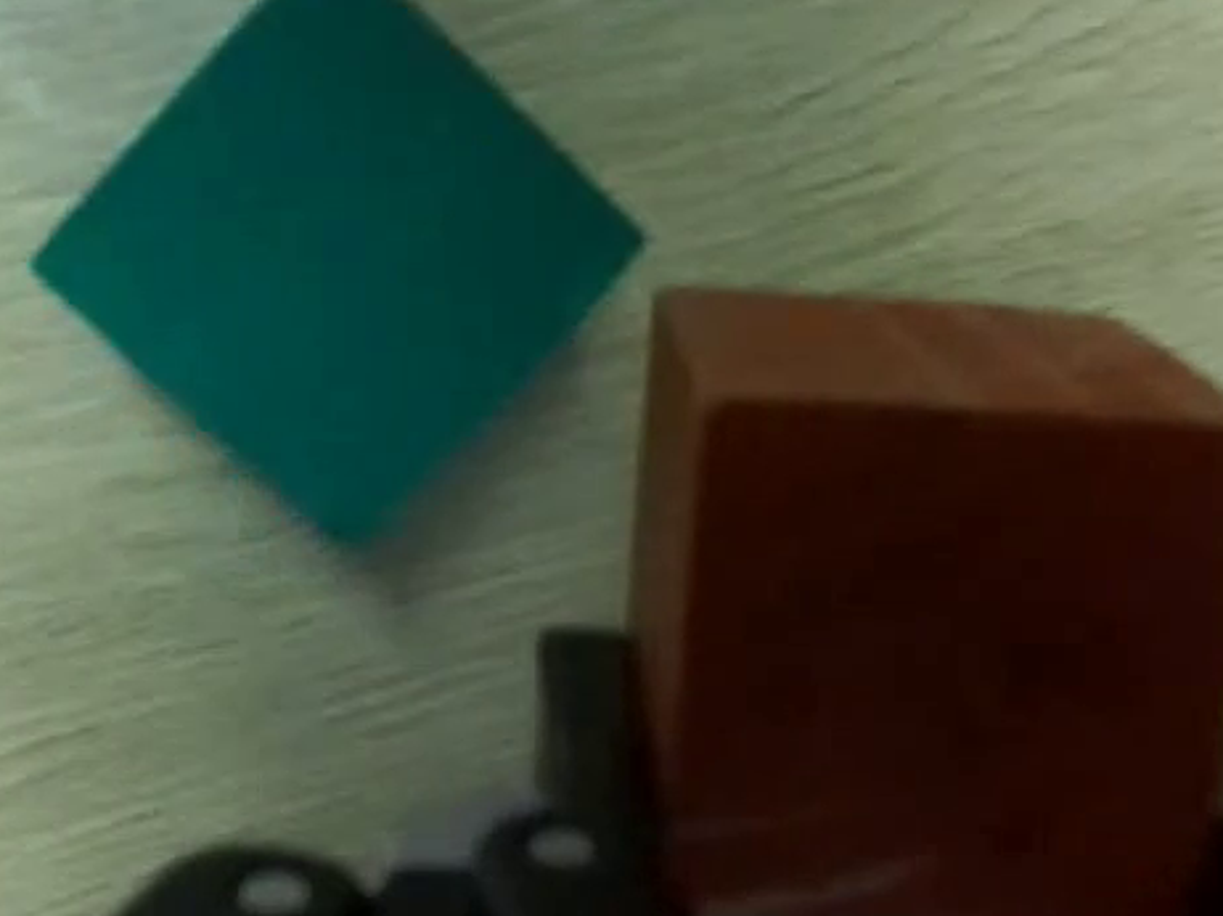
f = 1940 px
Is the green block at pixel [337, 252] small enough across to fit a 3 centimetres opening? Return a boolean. false
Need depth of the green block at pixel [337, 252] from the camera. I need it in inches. around 8.6 inches
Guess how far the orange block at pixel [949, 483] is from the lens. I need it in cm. around 13.4 centimetres
